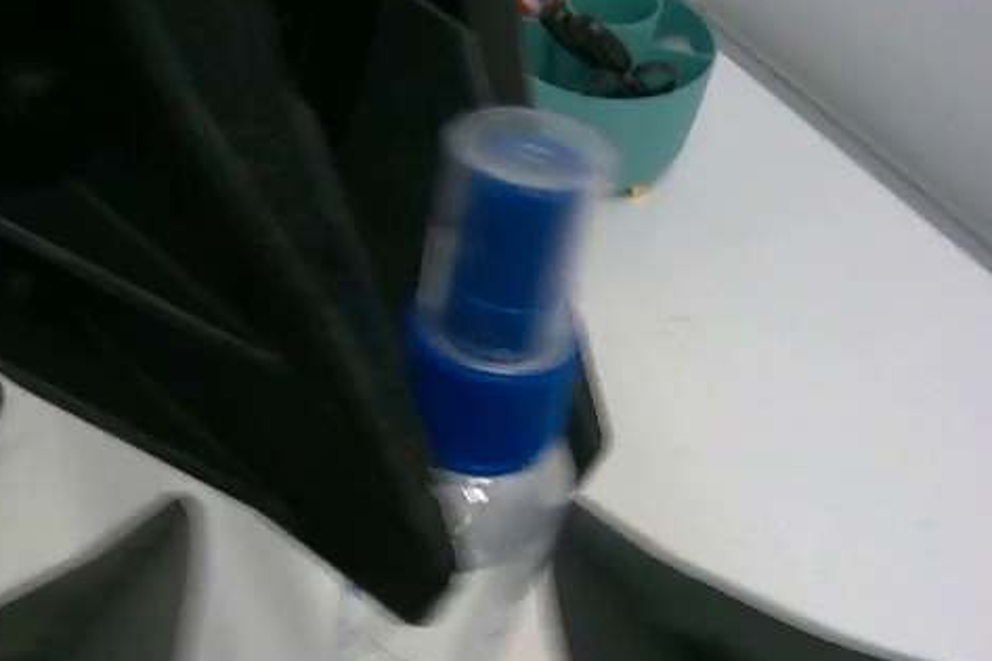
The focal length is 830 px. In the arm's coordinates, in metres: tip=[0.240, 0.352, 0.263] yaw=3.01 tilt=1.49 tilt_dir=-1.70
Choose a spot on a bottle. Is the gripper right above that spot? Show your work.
Bottle: at (493, 361)
Going straight down, the gripper lands at: (370, 517)
Offset right in the picture ≈ 0.016 m
Offset up in the picture ≈ -0.011 m (measured parallel to the ground, though from here the point appears above the landing spot)
Picture right, in the arm's axes = (cos(yaw), sin(yaw)) = (cos(3.01), sin(3.01)) = (-0.991, 0.131)
Picture up, in the arm's axes = (-sin(yaw), cos(yaw)) = (-0.131, -0.991)
Move = offset right · picture right + offset up · picture up = 0.016 · (-0.991, 0.131) + (-0.011) · (-0.131, -0.991) = (-0.014, 0.013) m
New position = tip + move = (0.240, 0.352) + (-0.014, 0.013) = (0.226, 0.365) m
Distance to move = √((-0.014)² + 0.013²) = 0.019 m
Lined up (within 0.02 m)? 0.019 < 0.02, so yes
